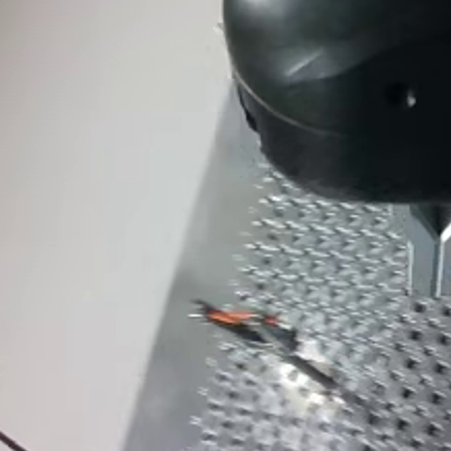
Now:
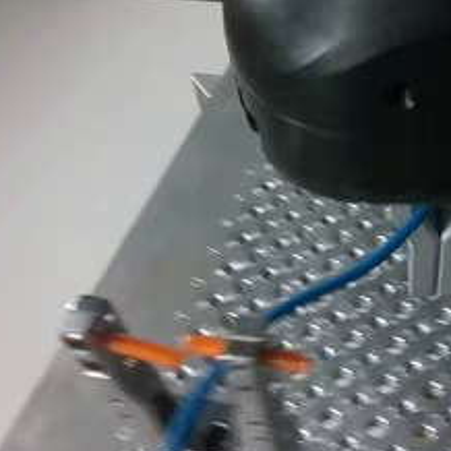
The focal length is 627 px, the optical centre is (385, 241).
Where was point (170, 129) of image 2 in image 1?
[220, 80]
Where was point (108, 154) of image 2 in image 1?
[180, 107]
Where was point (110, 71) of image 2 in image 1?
[169, 27]
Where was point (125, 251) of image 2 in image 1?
[204, 190]
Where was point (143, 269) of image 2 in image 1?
[217, 203]
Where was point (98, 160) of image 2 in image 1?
[174, 113]
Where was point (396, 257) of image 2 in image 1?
hidden
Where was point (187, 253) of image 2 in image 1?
[242, 190]
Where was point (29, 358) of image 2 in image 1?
[161, 263]
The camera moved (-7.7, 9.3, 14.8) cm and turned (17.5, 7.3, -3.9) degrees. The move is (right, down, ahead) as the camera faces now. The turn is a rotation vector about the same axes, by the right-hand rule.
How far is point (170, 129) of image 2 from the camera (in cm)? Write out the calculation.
Match in image 1: (220, 80)
Lens distortion: small
Without the rotation = (220, 80) rotated by (-17.5, -7.3, 3.9) degrees = (143, 259)
Parallax in y = 259 - 129 = 130 px
Pixels from centre = 259 - 241 = 18 px
Depth = (focal length * move down - pixels from centre * move ahead) / parallax = (627 * 9.3 - 18 * 14.8) / 130 = (5831.1 - 266.4) / 130 = 5564.7 / 130 = 42.8 cm
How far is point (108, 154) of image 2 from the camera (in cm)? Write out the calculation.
Match in image 1: (180, 107)
Lens distortion: small
Without the rotation = (180, 107) rotated by (-17.5, -7.3, 3.9) degrees = (96, 282)
Parallax in y = 282 - 154 = 128 px
Pixels from centre = 282 - 241 = 41 px
Depth = (focal length * move down - pixels from centre * move ahead) / parallax = (627 * 9.3 - 41 * 14.8) / 128 = (5831.1 - 606.8) / 128 = 5224.3 / 128 = 40.8 cm
